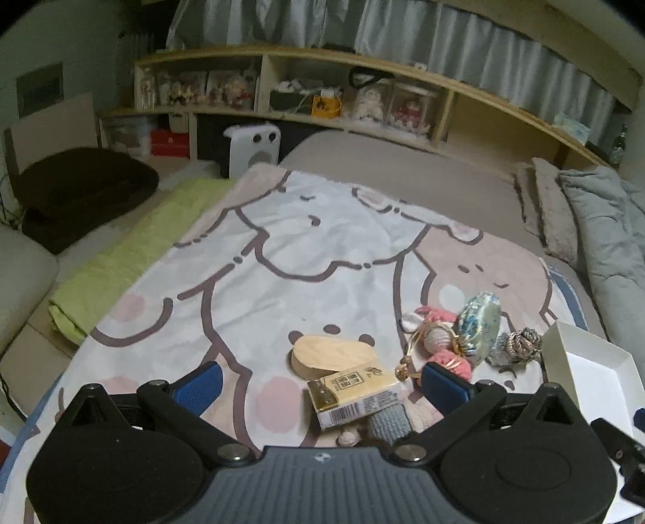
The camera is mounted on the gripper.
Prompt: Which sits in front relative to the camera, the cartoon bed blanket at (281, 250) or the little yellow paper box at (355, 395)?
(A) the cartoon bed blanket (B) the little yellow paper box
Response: (B) the little yellow paper box

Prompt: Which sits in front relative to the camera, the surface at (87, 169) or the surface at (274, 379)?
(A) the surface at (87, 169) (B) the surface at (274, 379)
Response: (B) the surface at (274, 379)

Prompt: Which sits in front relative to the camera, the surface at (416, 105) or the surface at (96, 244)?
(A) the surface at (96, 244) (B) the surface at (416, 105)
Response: (A) the surface at (96, 244)

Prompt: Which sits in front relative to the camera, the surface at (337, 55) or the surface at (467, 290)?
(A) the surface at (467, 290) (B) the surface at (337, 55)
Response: (A) the surface at (467, 290)

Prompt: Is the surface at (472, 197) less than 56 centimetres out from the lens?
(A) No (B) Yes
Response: (A) No

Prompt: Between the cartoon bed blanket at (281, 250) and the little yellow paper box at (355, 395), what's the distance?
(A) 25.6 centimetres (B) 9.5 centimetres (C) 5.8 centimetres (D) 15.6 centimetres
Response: (A) 25.6 centimetres

